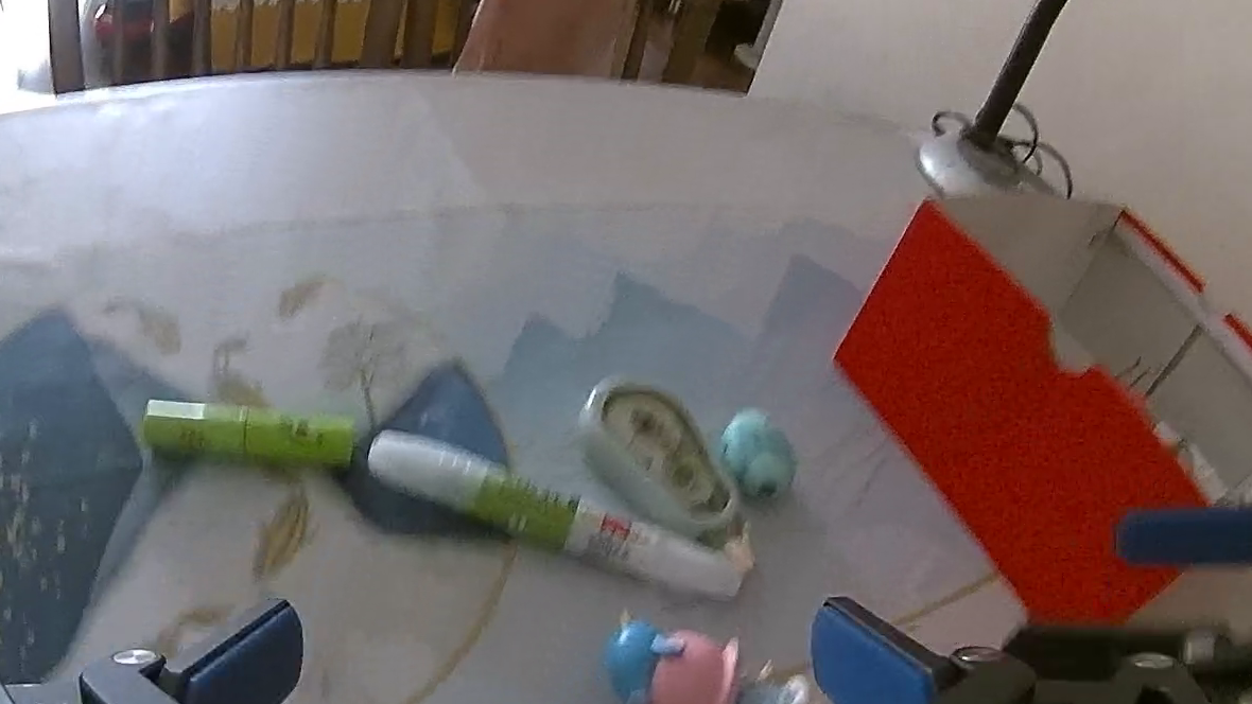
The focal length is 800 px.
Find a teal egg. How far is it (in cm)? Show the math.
Location: (759, 453)
Edge pixels: (732, 417), (783, 494)
Apparent span = √((783 - 732)² + (494 - 417)²) = 92 px
Real span ≈ 3.9 cm
Distance = focal length · real span / apparent span = 800 · 3.9 / 92 = 33.9 cm
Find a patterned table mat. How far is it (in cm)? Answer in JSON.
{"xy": [37, 474], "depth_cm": 25.4}
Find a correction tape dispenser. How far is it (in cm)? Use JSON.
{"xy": [658, 458], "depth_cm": 31.3}
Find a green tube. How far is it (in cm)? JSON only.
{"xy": [249, 434], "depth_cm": 27.6}
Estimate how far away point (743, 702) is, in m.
0.241
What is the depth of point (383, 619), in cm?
25.5
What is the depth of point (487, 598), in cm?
27.0
